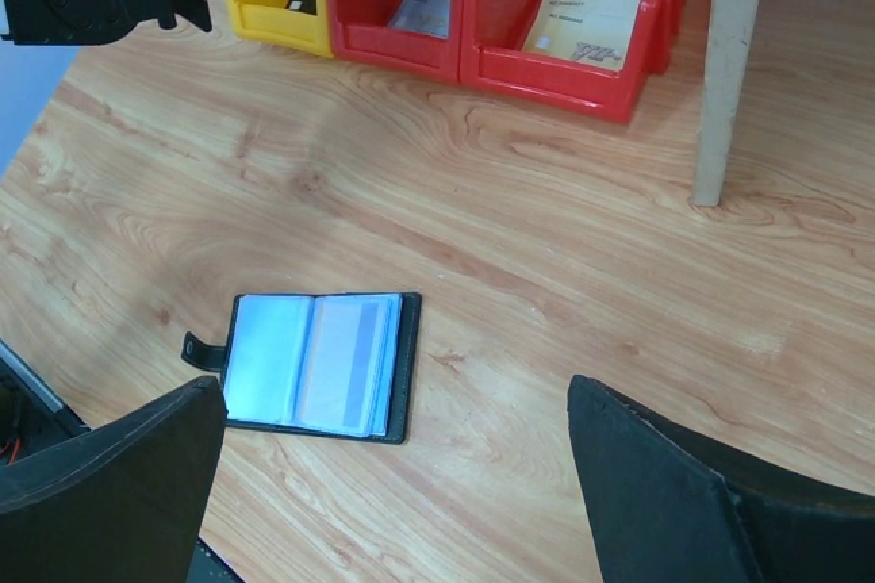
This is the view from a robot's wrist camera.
Operator: If the robot shifts sideways to the camera's right, does it go away from or toward the card holder at column 207, row 357?
Robot: away from
Operator: Drag the yellow bin at column 302, row 33 horizontally toward the nearest side edge of the frame. Which of its sides is at the back, left or right?
Robot: right
Operator: In standard image coordinates, is the x value of the yellow bin at column 302, row 33 less than half the image width?
Robot: yes
